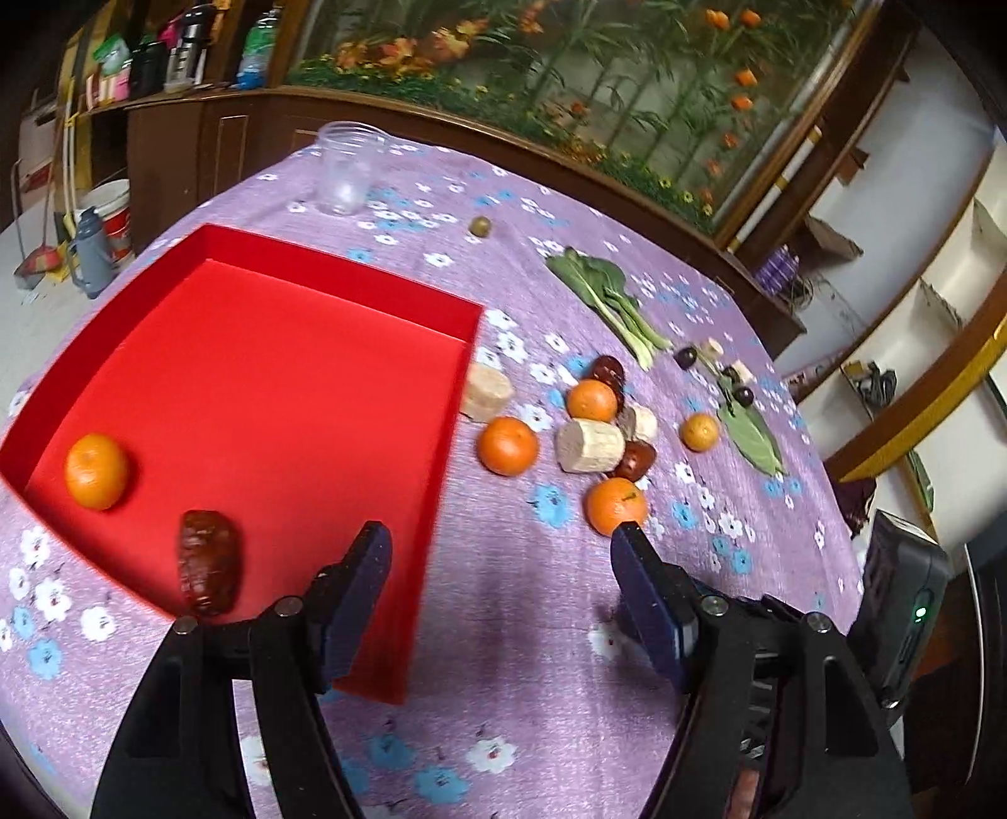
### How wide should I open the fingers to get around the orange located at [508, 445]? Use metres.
0.032 m

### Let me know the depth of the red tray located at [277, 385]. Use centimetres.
About 19.2 cm from the camera.

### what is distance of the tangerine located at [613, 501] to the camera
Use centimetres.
Somewhere near 20.8 cm.

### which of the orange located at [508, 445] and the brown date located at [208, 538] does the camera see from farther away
I think the orange.

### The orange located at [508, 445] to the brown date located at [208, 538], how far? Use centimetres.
Best guess: 15.3 cm.

